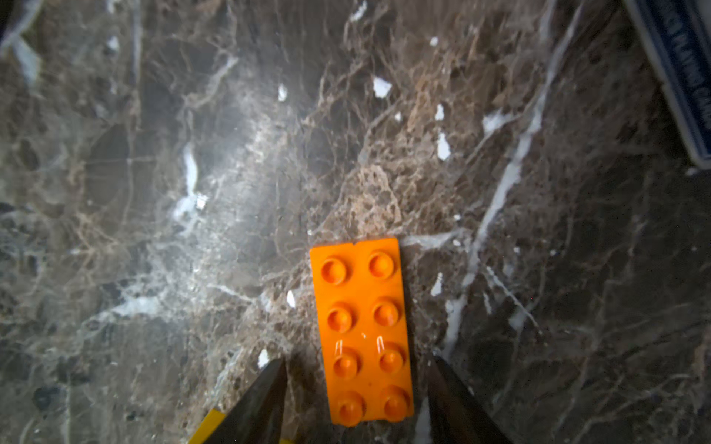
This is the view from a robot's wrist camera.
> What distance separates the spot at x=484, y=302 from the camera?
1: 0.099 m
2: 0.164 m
1
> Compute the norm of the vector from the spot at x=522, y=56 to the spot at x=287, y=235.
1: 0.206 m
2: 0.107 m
2
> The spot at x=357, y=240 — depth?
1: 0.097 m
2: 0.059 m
1
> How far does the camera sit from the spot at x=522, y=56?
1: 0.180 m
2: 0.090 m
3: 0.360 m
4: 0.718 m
2
